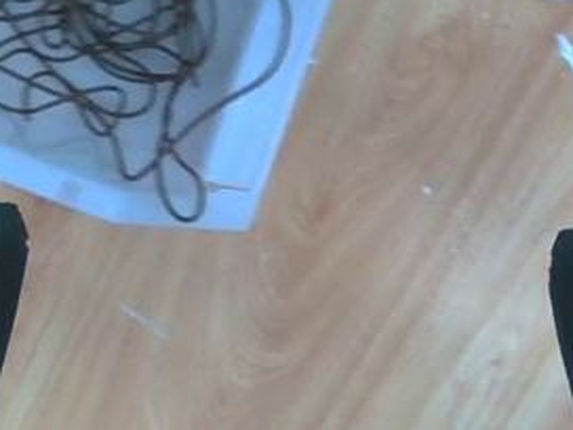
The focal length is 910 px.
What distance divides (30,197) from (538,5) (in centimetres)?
21.0

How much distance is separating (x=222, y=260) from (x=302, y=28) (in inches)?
4.04

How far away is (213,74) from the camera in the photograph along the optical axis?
0.335 m

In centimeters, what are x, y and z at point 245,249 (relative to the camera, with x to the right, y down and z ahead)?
(-1.6, 1.3, 36.1)

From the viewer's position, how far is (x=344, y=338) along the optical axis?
14.48 inches

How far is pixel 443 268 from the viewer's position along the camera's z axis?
361 millimetres

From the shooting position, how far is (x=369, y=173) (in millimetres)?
354

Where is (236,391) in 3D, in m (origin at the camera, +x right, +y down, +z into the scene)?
(-0.020, 0.069, 0.373)

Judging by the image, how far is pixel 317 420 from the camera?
37.5 centimetres

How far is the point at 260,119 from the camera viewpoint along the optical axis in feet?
1.021

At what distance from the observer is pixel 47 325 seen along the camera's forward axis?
369 millimetres

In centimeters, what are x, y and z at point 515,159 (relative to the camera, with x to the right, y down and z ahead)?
(8.9, -2.2, 35.2)

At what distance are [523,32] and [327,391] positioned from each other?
160 mm

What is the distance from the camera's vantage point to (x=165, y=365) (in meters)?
0.371

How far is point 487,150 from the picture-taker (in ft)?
1.154
